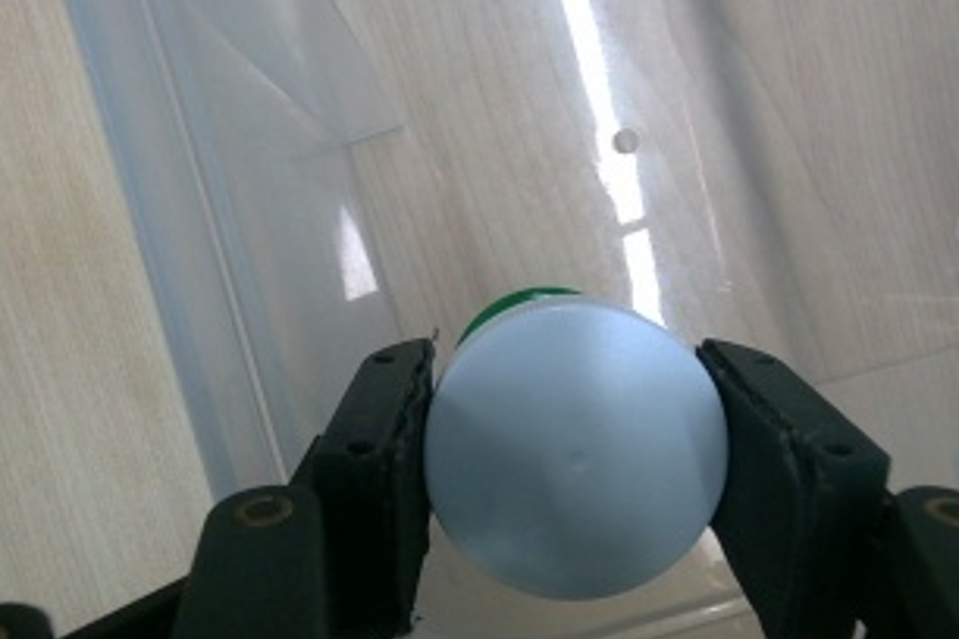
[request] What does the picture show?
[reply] A dark two-fingered gripper holds a pale, round-ended object with a bit of green behind it, over clear plastic on a light wood-grain surface.
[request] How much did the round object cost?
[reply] I can't tell its price from the photo.
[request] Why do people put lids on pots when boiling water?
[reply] A lid traps heat, so the water boils faster.
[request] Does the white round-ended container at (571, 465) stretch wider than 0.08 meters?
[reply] no
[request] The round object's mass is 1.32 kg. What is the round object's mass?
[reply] 1.32 kg
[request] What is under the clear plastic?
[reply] A light wood-grain surface is under the clear plastic.
